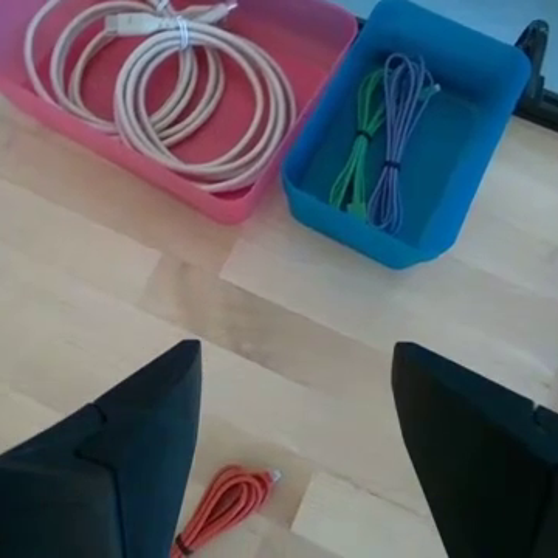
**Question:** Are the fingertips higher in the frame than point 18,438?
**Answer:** Yes.

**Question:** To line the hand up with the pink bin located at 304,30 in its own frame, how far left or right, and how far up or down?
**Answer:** 3.0 centimetres right and 10.4 centimetres up.

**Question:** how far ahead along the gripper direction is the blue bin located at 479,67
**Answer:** Roughly 34.1 centimetres.

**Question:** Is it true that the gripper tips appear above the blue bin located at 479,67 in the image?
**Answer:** No.

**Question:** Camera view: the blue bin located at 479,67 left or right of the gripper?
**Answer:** Right.

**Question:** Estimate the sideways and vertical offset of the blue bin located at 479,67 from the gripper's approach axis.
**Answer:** 16.9 centimetres right and 7.3 centimetres up.

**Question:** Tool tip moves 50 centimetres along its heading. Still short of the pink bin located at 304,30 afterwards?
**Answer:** No.

